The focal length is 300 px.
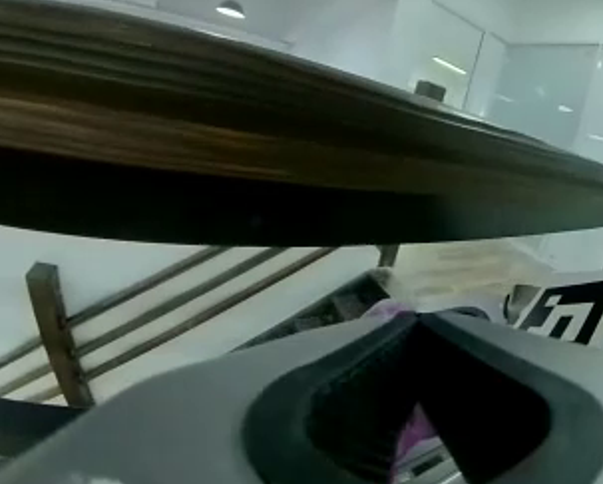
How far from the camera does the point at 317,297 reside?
1.973 metres

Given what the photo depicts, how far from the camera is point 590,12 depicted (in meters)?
1.431

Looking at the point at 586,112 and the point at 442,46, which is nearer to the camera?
the point at 586,112

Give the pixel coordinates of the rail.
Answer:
(168,124)

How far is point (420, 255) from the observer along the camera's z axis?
224.3 cm

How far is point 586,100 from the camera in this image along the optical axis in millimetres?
1760

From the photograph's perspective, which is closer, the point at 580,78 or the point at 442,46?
the point at 580,78

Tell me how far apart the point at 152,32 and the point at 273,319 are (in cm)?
194.9

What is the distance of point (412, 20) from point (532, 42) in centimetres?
156.0

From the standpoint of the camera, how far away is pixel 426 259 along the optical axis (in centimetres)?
217.4

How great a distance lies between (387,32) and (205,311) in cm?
269.3

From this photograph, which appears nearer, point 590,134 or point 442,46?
point 590,134

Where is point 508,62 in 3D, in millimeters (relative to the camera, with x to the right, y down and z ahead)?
(2359, -2098, 2533)

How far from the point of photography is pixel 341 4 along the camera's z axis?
2.766 metres

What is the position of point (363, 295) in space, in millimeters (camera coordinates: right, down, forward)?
(373, 346, 1911)

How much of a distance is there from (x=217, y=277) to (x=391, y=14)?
263.1 centimetres

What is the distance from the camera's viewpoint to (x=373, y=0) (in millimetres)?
2354

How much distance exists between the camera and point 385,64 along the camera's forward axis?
92.66 inches
